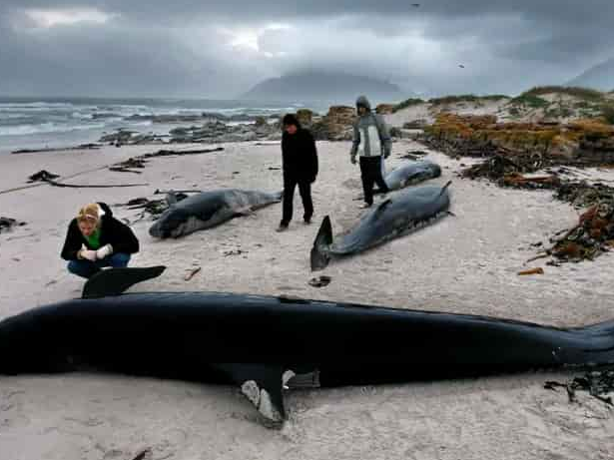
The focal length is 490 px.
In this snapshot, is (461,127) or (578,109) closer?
(461,127)

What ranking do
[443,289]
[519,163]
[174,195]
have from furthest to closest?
[519,163]
[174,195]
[443,289]

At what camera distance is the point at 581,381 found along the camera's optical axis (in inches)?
135

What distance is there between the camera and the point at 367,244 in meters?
6.77

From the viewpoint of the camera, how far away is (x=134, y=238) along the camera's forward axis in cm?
536

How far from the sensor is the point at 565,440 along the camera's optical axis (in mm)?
2941

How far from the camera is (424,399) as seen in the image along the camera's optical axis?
341 cm

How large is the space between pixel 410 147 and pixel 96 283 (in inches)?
597

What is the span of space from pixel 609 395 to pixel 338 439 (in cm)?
187

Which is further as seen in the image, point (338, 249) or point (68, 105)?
point (68, 105)

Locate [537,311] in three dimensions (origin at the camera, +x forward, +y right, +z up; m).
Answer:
(4.63, 2.20, -0.78)

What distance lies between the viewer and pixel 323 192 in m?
10.9

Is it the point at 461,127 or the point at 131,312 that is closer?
the point at 131,312

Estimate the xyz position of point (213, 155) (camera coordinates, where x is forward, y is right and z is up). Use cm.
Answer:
(1816, -350, 279)

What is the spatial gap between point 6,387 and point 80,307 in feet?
2.58

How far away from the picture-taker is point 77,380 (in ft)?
12.7

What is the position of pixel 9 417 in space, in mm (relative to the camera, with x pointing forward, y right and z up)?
(3450, -2103, -1327)

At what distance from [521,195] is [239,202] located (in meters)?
5.41

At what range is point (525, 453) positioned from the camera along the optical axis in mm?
2868

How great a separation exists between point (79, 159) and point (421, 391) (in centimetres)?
1784

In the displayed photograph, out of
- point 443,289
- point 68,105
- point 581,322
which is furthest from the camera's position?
point 68,105

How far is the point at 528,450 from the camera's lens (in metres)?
2.89

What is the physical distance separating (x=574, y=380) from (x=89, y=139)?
96.3 feet
